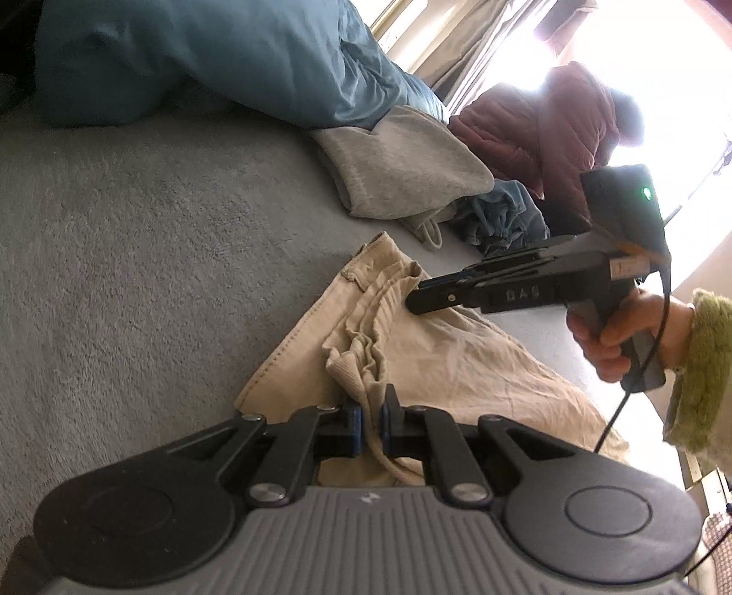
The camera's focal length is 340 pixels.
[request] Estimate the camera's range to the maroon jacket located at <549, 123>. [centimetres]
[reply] approx. 64.0 centimetres
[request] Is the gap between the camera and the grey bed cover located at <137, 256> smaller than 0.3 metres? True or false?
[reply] true
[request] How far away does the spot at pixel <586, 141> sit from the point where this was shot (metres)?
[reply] approx. 0.615 metres
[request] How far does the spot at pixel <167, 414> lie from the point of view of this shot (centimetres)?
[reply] approx. 12.1 centimetres
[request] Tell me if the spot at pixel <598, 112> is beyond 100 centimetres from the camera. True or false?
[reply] false
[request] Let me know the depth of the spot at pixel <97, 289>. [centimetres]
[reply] approx. 12.9 centimetres
